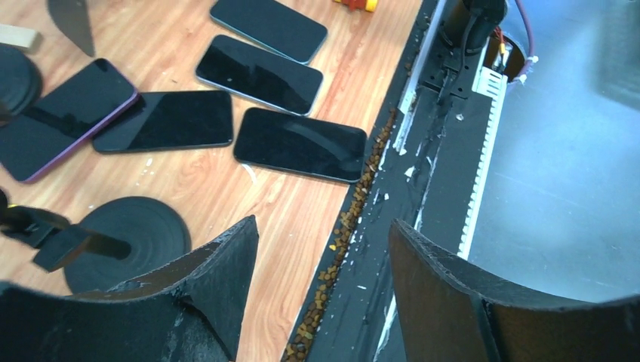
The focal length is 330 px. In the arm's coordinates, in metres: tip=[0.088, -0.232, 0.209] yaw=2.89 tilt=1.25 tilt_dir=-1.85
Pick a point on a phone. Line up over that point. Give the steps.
Phone: pixel (45, 133)
Going straight down, the gripper lands at: (303, 269)
Error right in the picture: about -0.271 m
Error up in the picture: about 0.127 m
Picture right, in the arm's axes = (cos(yaw), sin(yaw)) = (cos(2.89), sin(2.89)) = (-0.969, 0.249)
Picture up, in the arm's axes = (-sin(yaw), cos(yaw)) = (-0.249, -0.969)
Move = error right * picture right + error up * picture up = -0.271 * (-0.969, 0.249) + 0.127 * (-0.249, -0.969) = (0.231, -0.191) m
Target = tip + move = (0.088, -0.232) + (0.231, -0.191) = (0.319, -0.423) m
Distance to move = sqrt(0.231^2 + (-0.191)^2) = 0.300 m
Lined up to begin with (within 0.02 m)? 0.300 >= 0.02, so no
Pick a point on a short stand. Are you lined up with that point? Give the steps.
Short stand: pixel (134, 219)
Going straight down, the gripper lands at: (303, 269)
Error right in the picture: about -0.166 m
Error up in the picture: about 0.041 m
Picture right, in the arm's axes = (cos(yaw), sin(yaw)) = (cos(2.89), sin(2.89)) = (-0.969, 0.249)
Picture up, in the arm's axes = (-sin(yaw), cos(yaw)) = (-0.249, -0.969)
Move = error right * picture right + error up * picture up = -0.166 * (-0.969, 0.249) + 0.041 * (-0.249, -0.969) = (0.151, -0.081) m
Target = tip + move = (0.088, -0.232) + (0.151, -0.081) = (0.239, -0.313) m
Distance to move = sqrt(0.151^2 + (-0.081)^2) = 0.171 m
Lined up (within 0.02 m)? 0.171 >= 0.02, so no
